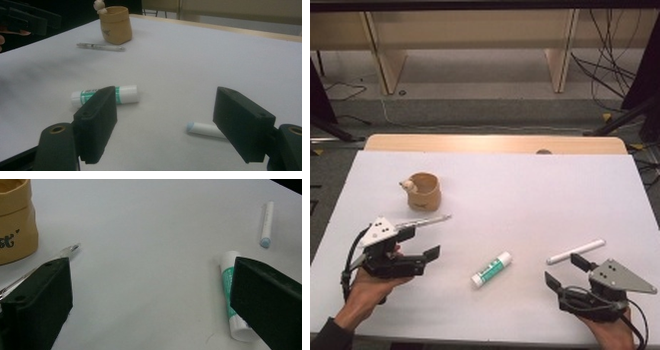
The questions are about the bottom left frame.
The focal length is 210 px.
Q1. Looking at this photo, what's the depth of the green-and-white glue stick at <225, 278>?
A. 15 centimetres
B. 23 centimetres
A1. B

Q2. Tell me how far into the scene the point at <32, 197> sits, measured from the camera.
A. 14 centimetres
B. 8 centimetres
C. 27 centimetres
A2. C

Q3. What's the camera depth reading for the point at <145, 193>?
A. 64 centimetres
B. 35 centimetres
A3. B

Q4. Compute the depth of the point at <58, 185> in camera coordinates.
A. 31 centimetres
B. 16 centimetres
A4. A

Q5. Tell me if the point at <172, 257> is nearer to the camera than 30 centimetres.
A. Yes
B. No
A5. A

